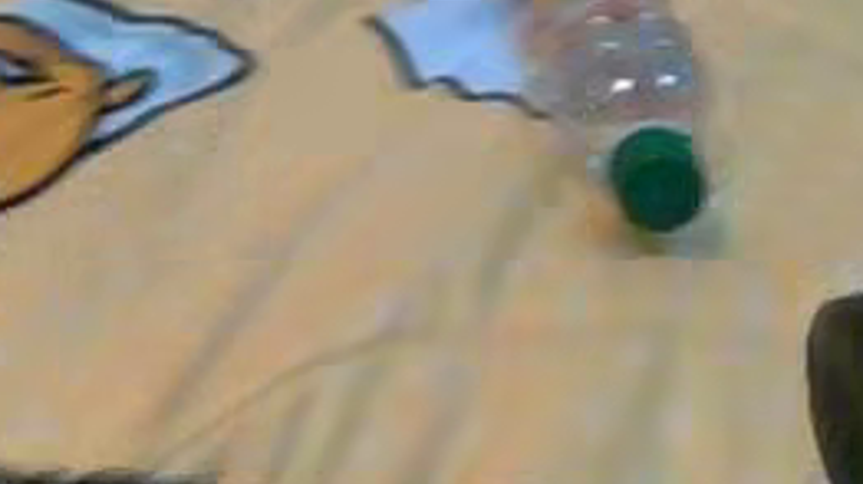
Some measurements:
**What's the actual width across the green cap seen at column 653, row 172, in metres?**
Something like 0.03 m.

